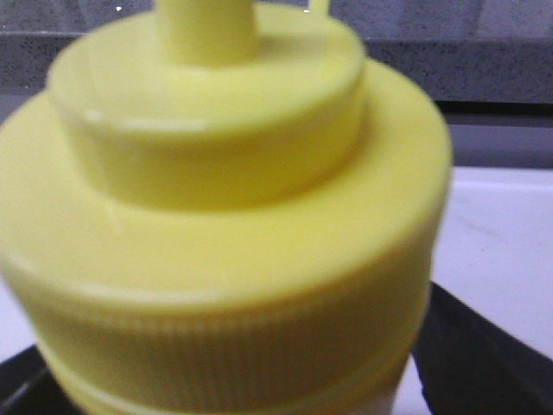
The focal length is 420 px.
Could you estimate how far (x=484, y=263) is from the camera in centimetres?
23.1

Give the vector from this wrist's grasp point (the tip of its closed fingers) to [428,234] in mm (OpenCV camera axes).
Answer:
(48, -20, 21)

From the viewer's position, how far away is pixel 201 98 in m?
0.062

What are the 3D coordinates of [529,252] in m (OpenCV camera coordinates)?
(0.136, 0.030, 0.234)

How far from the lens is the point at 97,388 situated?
0.225 ft

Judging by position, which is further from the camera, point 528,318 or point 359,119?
point 528,318

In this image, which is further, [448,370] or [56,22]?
[56,22]

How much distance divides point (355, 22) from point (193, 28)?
22.9cm

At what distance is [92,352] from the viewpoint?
62 millimetres

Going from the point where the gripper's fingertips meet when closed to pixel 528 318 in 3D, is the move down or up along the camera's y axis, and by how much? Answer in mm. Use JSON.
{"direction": "down", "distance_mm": 25}

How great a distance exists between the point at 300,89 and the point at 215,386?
4.6cm

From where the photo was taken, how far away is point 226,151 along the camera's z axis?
0.194 feet

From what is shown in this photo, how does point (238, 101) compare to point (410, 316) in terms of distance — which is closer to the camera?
point (238, 101)

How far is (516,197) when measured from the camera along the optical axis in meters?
0.268

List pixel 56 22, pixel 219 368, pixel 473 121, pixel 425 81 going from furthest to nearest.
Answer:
pixel 56 22 > pixel 473 121 > pixel 425 81 > pixel 219 368

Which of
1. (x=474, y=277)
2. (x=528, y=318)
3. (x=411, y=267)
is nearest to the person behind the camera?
(x=411, y=267)

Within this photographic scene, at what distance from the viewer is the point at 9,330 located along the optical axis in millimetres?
219

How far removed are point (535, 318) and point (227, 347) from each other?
0.197 m

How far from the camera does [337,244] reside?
6.2 cm

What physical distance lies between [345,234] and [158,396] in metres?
0.037

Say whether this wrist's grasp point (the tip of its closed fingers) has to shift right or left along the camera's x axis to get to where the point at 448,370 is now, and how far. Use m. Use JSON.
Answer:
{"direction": "right", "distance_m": 0.038}

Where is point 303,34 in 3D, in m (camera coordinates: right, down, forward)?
(0.004, -0.031, 0.080)

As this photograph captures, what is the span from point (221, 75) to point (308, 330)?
41 millimetres

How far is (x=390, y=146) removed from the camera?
0.078 metres

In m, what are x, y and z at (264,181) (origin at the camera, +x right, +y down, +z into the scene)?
(-0.002, -0.003, 0.063)

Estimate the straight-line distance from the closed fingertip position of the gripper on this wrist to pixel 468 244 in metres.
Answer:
0.164

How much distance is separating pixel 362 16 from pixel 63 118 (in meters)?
0.250
